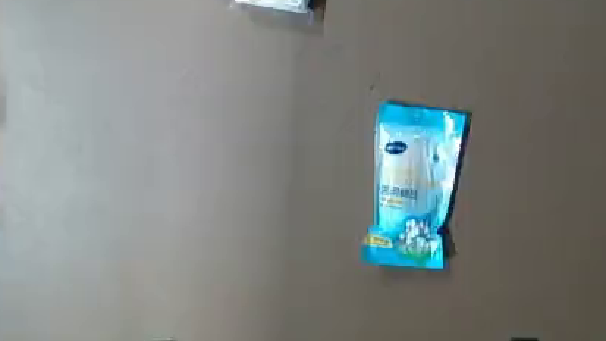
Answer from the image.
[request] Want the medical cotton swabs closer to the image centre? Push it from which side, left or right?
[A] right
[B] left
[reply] [A]
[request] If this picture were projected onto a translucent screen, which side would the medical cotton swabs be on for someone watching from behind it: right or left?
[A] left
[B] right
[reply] [A]
